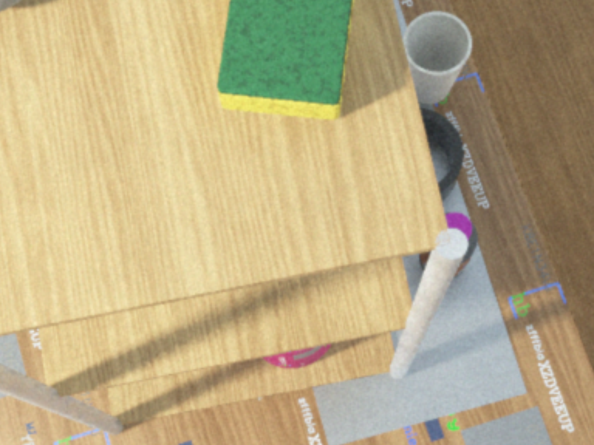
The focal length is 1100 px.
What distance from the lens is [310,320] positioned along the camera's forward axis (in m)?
0.839

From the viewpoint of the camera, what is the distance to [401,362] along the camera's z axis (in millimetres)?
975

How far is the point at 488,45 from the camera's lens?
6.323 feet

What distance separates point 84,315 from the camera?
1.926ft

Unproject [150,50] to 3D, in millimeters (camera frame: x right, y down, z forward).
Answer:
(-83, -98, 626)

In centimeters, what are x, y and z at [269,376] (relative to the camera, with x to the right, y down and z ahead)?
(-2.7, 15.2, 108.1)

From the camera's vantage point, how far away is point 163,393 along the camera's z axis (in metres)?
1.080

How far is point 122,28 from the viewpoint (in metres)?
0.630

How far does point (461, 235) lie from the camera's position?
0.592m

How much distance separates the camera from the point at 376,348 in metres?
1.085

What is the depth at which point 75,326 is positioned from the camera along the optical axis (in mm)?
843
